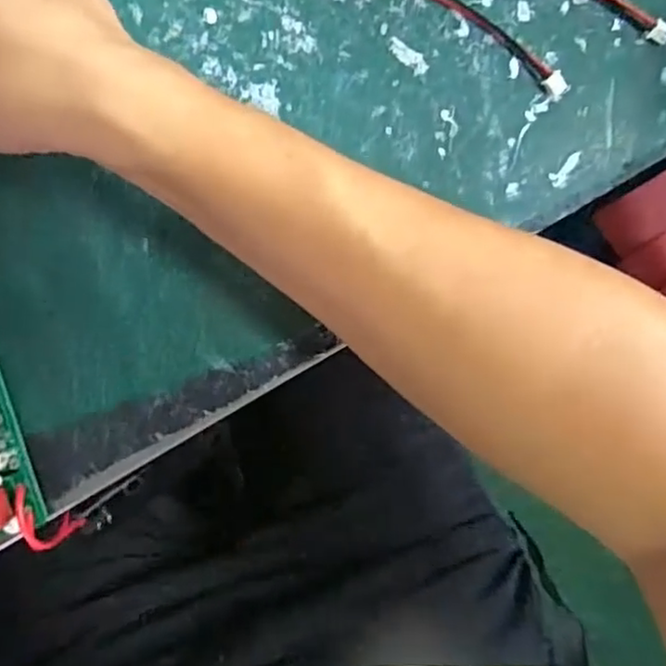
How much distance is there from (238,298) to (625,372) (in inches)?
6.02

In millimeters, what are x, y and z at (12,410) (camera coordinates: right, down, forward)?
(-140, 33, 277)

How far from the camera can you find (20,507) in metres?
0.276

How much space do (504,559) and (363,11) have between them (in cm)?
35.3

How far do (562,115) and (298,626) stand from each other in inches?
13.38

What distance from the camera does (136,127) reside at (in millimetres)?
182

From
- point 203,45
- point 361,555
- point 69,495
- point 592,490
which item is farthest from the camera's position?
point 361,555

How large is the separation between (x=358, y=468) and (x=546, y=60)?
0.284 m

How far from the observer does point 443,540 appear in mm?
449

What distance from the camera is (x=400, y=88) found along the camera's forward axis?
0.861 ft

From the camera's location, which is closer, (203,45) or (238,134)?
(238,134)

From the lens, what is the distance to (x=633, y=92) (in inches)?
10.47

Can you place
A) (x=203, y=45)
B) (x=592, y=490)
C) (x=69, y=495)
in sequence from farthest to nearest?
(x=69, y=495)
(x=203, y=45)
(x=592, y=490)

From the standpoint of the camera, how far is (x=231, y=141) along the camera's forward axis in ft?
0.603

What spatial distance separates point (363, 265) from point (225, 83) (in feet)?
0.397

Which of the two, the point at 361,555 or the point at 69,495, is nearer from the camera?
the point at 69,495

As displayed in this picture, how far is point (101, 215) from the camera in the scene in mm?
273

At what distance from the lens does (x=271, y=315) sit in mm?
276

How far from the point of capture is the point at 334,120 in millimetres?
264

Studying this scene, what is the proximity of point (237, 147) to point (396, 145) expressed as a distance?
0.330 feet

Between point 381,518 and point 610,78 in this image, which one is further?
point 381,518

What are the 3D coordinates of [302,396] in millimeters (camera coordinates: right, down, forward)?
(-22, 42, 442)

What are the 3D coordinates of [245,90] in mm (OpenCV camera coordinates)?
(-37, -101, 261)
